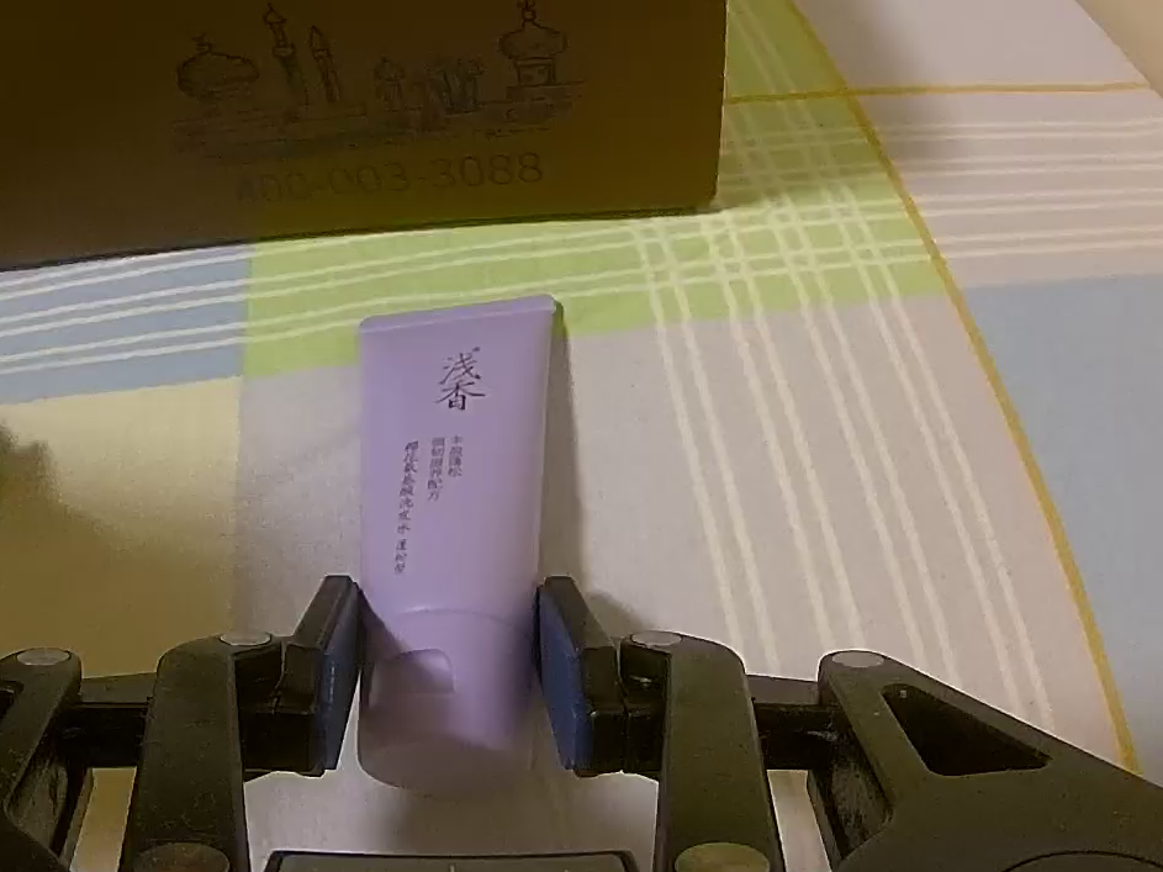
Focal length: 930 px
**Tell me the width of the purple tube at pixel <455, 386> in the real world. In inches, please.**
1.1

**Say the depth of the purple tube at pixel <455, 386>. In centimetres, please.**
16.6

